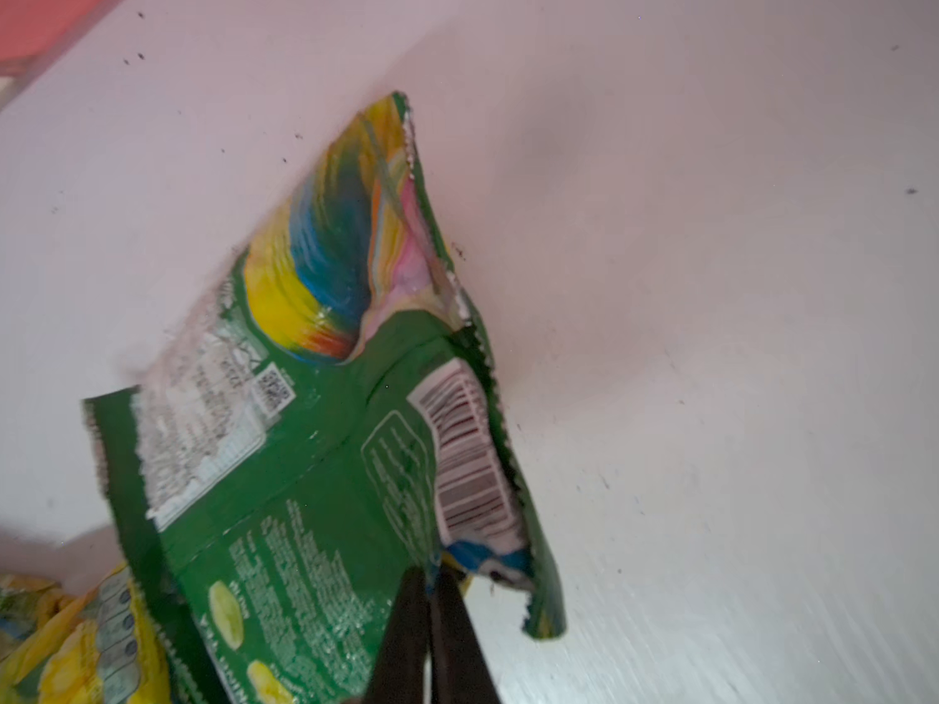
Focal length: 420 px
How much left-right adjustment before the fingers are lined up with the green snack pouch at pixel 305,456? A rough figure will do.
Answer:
Should be 4 cm to the left.
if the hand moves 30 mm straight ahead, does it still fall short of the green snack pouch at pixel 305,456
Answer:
Yep
